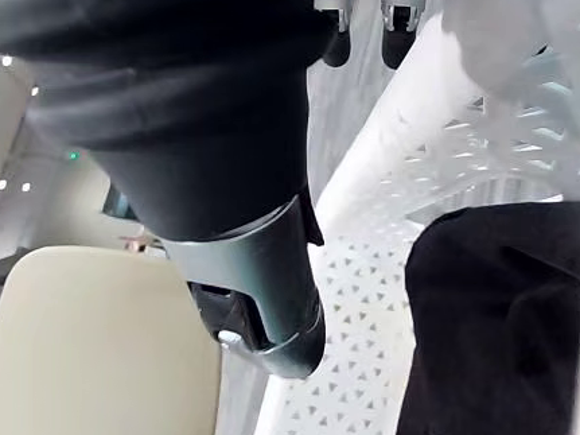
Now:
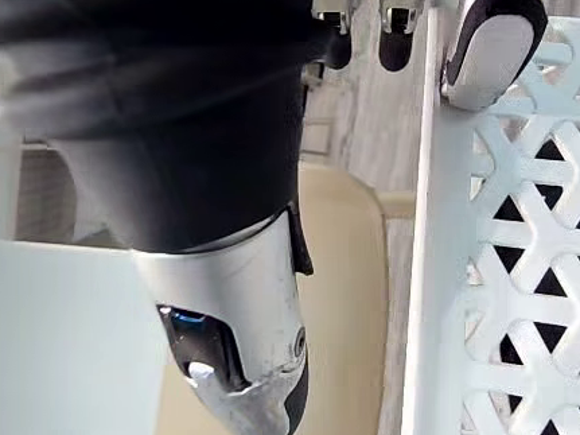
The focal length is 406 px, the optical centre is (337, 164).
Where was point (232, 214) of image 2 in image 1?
on the gripper
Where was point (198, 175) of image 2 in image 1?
on the gripper
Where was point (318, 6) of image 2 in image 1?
on the gripper
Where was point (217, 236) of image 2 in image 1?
on the gripper
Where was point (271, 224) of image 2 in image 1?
on the gripper
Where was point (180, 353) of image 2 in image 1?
on the gripper
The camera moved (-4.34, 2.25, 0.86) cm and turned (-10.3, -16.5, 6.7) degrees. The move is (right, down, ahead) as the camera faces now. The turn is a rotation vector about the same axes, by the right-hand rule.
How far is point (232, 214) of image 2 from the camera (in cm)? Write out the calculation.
In image 1: it moves with the camera, so can't triangulate
Depth by eye ≈ 6.0 cm
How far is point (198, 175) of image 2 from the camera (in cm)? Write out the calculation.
In image 1: it moves with the camera, so can't triangulate
Depth by eye ≈ 5.5 cm
